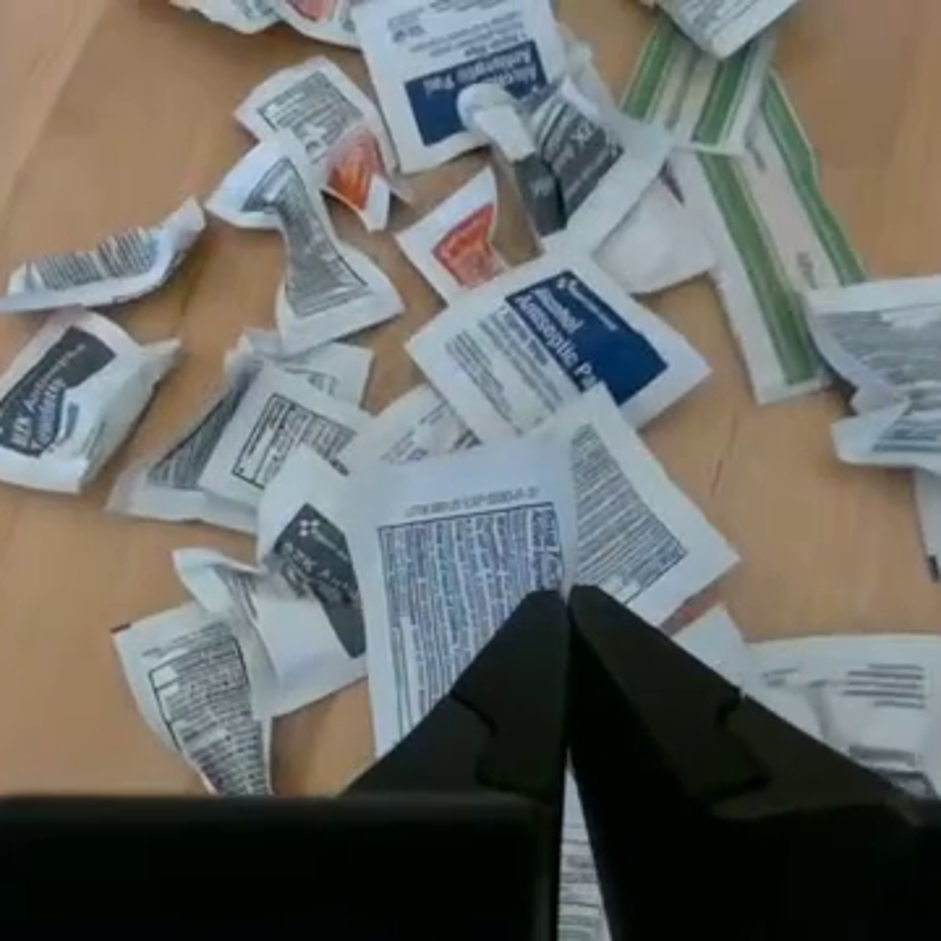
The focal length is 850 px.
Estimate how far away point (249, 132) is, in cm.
23.6
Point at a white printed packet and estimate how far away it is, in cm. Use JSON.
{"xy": [69, 396], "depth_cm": 21.2}
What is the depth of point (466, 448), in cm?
19.4
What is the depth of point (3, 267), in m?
0.23
